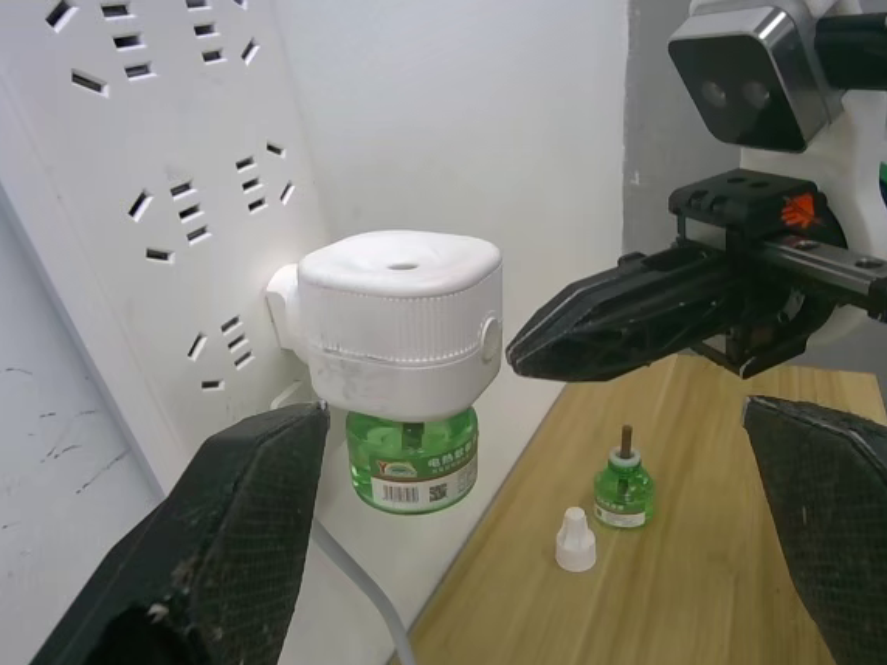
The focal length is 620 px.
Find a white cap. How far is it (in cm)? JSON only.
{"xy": [574, 540], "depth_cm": 38.5}
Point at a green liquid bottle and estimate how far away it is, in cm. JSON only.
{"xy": [411, 461], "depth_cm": 17.7}
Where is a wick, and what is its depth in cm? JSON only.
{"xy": [627, 439], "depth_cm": 41.2}
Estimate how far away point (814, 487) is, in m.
0.083
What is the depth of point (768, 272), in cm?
18.5
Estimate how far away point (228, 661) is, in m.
0.065
